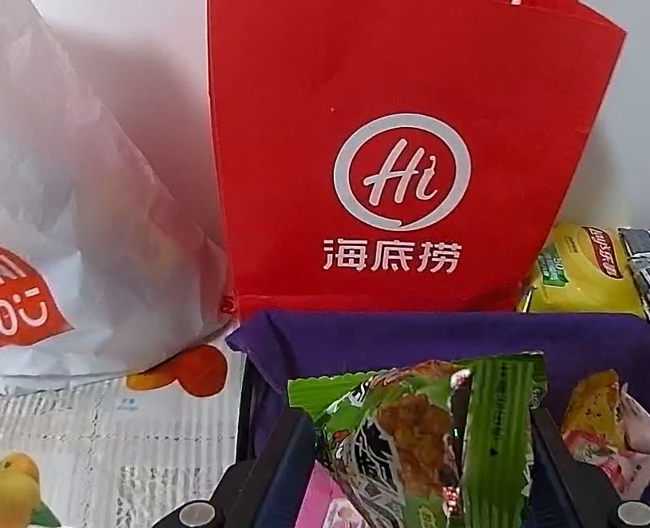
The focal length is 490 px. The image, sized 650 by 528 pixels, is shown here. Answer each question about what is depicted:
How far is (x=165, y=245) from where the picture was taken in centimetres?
32.9

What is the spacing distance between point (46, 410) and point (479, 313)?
350 millimetres

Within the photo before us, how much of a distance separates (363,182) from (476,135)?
0.07 meters

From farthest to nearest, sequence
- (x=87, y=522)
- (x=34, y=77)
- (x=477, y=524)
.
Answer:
1. (x=87, y=522)
2. (x=34, y=77)
3. (x=477, y=524)

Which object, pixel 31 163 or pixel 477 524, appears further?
pixel 31 163

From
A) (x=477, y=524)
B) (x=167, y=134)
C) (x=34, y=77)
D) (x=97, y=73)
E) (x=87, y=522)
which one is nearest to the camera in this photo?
(x=477, y=524)

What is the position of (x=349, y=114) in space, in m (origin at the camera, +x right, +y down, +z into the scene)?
(0.012, -0.083, 0.266)

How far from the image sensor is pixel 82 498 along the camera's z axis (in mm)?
276

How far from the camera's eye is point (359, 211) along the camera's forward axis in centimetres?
31.2

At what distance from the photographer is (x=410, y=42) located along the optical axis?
23.6 centimetres

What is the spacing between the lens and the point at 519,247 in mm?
330

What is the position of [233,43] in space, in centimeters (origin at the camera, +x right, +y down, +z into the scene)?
(-5.1, -11.2, 23.2)

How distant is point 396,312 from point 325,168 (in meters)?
0.13

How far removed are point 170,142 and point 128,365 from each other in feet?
0.57

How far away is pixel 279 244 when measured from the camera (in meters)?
0.33

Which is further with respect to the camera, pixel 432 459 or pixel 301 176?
pixel 301 176

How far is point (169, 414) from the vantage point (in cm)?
33.2

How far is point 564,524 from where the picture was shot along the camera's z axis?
0.233 ft

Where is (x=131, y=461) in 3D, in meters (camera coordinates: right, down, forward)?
(-0.139, 0.131, 0.302)

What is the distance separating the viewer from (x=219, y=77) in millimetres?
246

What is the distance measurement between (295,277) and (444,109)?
0.511 feet

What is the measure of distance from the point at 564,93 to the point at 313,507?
0.27 meters

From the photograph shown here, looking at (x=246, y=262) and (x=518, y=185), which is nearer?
(x=518, y=185)
